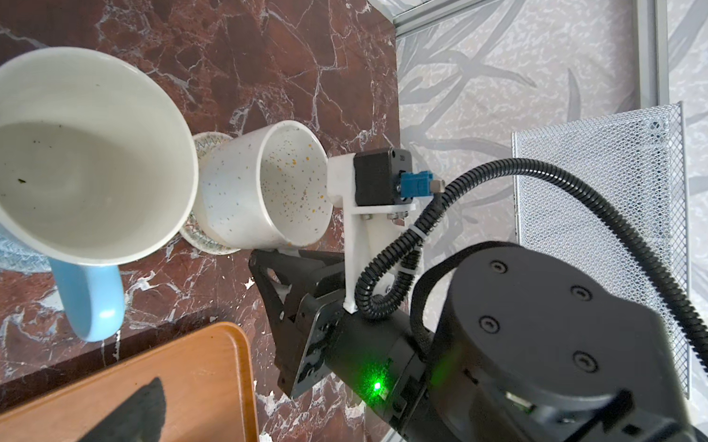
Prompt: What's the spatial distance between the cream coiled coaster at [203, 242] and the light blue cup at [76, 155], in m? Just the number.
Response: 0.110

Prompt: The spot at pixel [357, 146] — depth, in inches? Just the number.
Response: 20.2

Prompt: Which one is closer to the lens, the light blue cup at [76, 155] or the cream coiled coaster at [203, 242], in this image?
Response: light blue cup

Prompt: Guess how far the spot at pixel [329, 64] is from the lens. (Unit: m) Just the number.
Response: 0.450

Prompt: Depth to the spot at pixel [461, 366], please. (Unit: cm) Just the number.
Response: 11.6

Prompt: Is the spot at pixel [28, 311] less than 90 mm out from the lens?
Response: No

